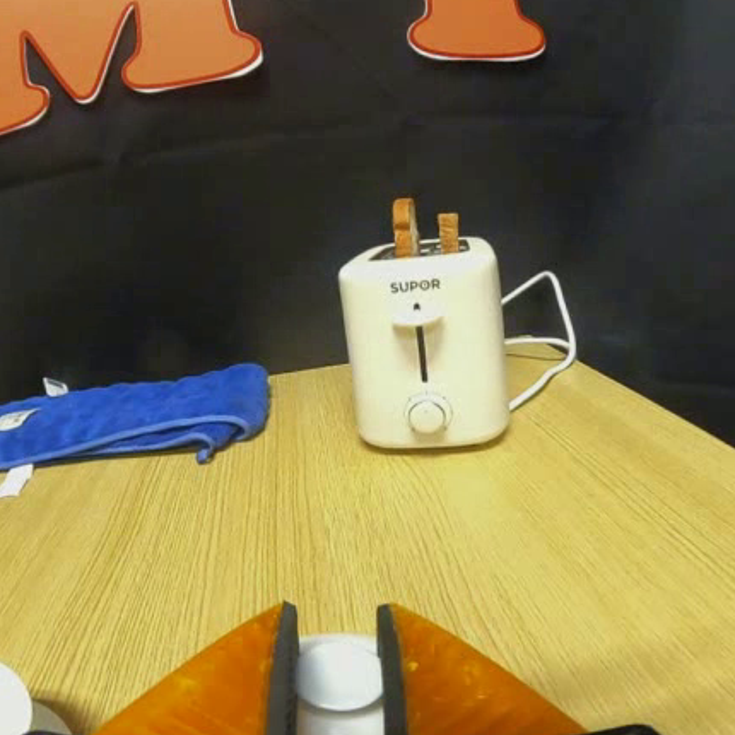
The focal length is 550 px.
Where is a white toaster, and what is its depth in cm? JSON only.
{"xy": [419, 303], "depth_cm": 38.2}
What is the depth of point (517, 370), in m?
0.567
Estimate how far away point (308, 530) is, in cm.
33.7
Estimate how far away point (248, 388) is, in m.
0.585
